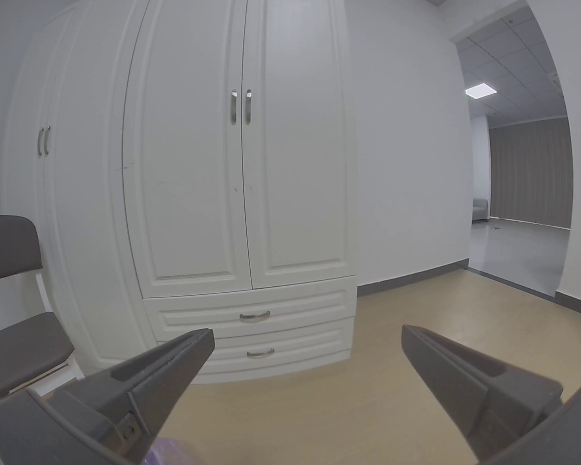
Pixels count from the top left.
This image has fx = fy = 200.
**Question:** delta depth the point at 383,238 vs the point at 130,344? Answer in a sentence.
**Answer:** Along the viewing axis, the point at 383,238 lies beyond the point at 130,344 by 0.75 m.

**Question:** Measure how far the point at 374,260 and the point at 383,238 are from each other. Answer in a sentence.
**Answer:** From the point at 374,260 to the point at 383,238 it is 0.18 m.

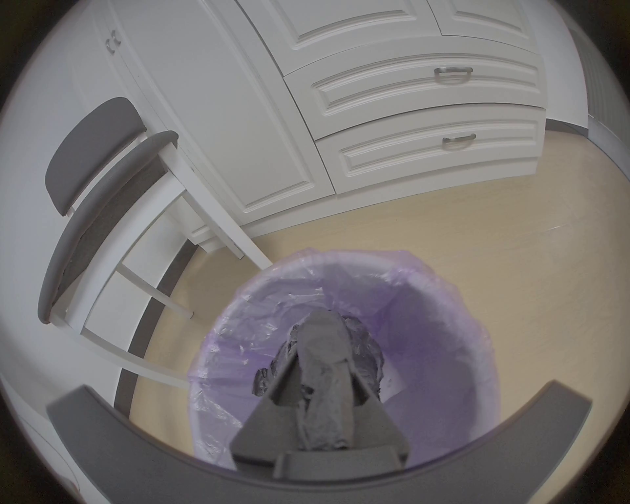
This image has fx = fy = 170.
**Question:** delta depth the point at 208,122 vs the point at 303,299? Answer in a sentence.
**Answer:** Along the viewing axis, the point at 208,122 lies beyond the point at 303,299 by 0.20 m.

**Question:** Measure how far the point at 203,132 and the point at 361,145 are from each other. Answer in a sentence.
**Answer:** From the point at 203,132 to the point at 361,145 it is 0.47 m.

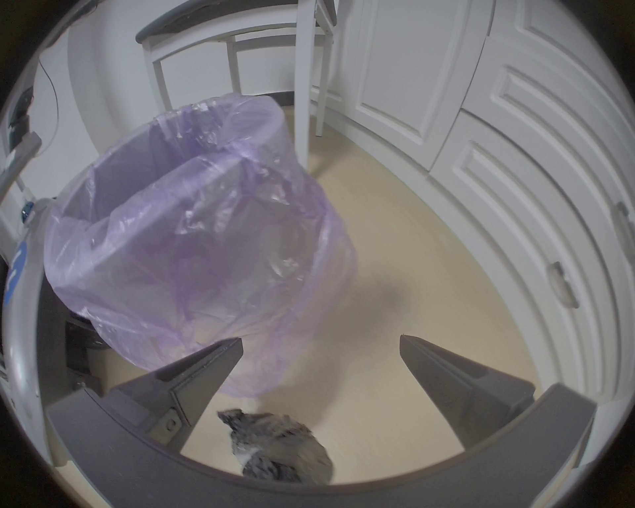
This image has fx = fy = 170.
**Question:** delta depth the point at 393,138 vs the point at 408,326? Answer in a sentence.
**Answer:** Along the viewing axis, the point at 393,138 lies beyond the point at 408,326 by 0.16 m.

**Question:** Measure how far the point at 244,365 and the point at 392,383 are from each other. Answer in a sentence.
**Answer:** From the point at 244,365 to the point at 392,383 it is 0.22 m.

